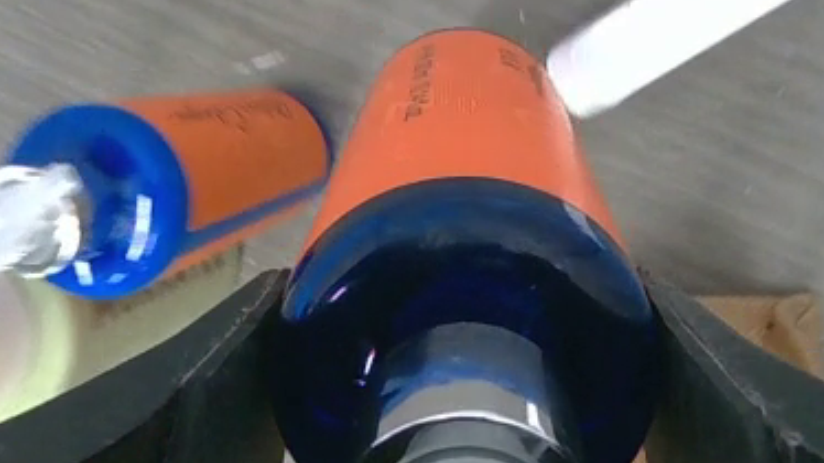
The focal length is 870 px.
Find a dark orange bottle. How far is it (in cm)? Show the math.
Location: (468, 287)
Opposite edges: (284, 318), (630, 264)
Size in pixels = √((630 − 284)² + (318 − 264)²) = 350 px
True size ≈ 4.9 cm
Depth = focal length × true size / size in pixels = 870 × 4.9 / 350 = 12.2 cm
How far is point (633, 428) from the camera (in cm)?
12.3
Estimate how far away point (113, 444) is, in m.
0.076
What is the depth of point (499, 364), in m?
0.106
